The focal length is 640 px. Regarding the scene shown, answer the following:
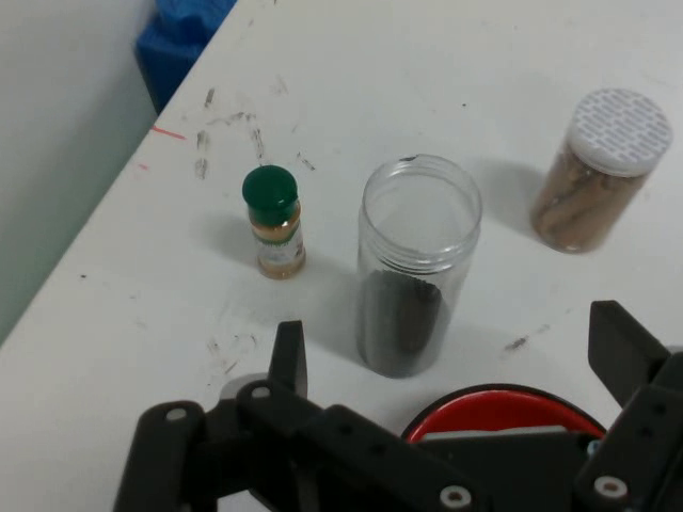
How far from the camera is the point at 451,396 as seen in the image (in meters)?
0.40

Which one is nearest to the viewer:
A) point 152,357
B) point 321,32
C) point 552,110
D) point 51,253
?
point 152,357

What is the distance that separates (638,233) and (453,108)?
0.633 feet

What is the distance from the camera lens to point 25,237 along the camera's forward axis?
667 mm

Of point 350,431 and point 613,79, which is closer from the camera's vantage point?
point 350,431

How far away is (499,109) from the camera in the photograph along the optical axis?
0.59 m

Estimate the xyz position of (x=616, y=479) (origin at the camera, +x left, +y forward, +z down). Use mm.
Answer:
(-40, 96, 33)

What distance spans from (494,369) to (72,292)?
0.32 meters

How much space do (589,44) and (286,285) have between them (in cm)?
38.8

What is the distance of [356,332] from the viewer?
1.472 feet

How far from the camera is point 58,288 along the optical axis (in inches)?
19.70

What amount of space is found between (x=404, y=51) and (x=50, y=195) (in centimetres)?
40.0

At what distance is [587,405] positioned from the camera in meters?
0.45

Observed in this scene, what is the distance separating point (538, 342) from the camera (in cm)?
47.6

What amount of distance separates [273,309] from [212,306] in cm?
4.6

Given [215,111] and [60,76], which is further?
[60,76]

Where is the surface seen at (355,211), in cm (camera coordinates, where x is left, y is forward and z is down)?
(-1.1, 53.6, -3.7)

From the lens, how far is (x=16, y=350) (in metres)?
0.47

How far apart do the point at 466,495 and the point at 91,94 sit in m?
0.72

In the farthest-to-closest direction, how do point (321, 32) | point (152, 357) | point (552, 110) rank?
point (321, 32), point (552, 110), point (152, 357)

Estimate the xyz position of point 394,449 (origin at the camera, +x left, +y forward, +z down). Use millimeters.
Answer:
(-8, 105, 31)

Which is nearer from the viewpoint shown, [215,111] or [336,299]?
[336,299]

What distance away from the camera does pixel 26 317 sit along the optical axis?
48.9cm
